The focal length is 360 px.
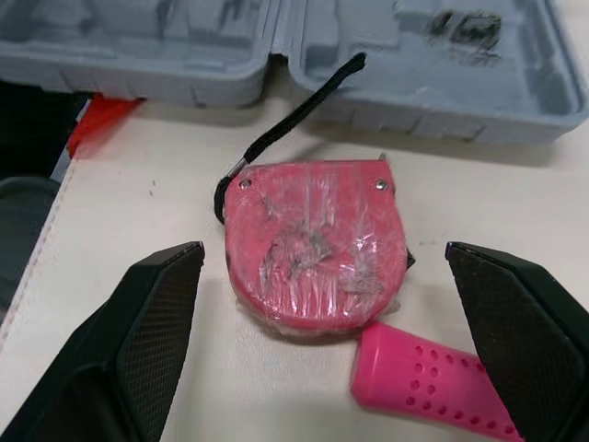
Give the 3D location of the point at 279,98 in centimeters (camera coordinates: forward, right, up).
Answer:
(15.0, -0.5, 5.2)

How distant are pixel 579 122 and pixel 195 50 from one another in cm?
14.9

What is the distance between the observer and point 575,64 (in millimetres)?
145

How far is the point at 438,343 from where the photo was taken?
104 millimetres

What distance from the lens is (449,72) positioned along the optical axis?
0.506 ft

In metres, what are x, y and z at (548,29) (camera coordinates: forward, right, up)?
(0.157, 0.116, 0.087)

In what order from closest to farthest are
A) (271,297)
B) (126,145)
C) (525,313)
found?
(525,313) → (271,297) → (126,145)

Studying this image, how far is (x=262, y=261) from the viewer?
0.099 m

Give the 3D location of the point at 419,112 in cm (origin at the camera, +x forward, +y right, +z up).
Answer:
(12.8, 4.6, 4.0)

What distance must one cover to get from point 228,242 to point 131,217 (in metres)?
0.041

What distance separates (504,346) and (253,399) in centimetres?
6.6

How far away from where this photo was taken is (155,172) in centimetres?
12.8

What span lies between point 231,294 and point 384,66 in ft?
0.372

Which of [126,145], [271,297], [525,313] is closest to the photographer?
[525,313]

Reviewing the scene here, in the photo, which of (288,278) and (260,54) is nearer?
(288,278)

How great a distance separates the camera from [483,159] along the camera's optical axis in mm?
139

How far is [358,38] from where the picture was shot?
0.507 feet

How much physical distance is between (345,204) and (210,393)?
6.7 cm

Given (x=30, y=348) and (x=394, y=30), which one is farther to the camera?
(x=394, y=30)

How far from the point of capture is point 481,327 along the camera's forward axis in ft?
0.276

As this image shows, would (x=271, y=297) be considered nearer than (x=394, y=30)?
Yes

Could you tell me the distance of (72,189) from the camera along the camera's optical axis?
0.404 ft
